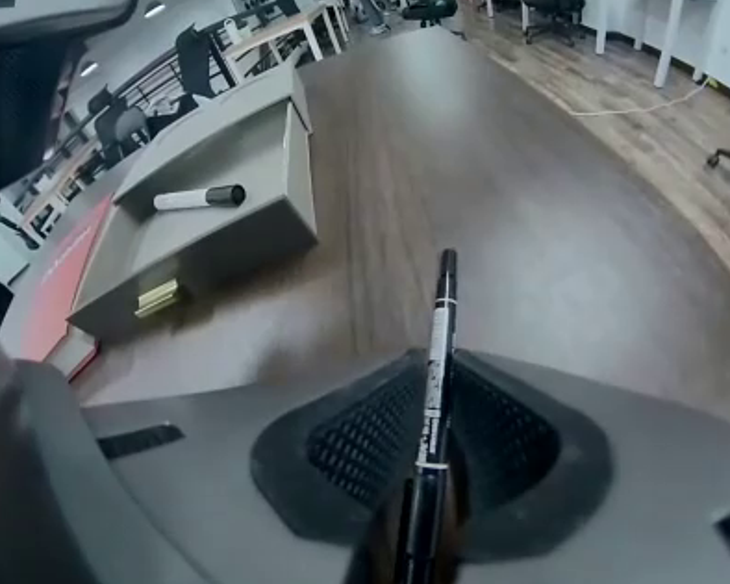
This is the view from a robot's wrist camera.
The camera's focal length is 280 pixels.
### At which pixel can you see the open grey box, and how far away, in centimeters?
(204, 249), 17 centimetres

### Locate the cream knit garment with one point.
Not in this picture.

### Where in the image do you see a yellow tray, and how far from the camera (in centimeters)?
Can't see any yellow tray.

